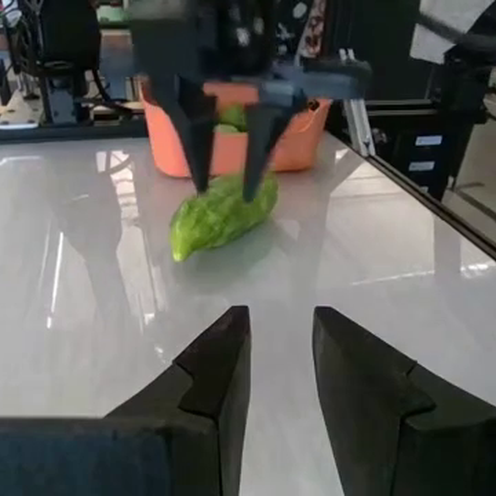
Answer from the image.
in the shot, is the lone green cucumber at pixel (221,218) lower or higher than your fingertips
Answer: higher
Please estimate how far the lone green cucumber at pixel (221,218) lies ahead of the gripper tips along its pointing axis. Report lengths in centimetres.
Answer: 23.3
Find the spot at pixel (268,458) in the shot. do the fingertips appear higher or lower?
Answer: higher
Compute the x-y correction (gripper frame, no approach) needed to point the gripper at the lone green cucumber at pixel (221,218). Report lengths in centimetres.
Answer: 2.9 to the left, 3.7 down
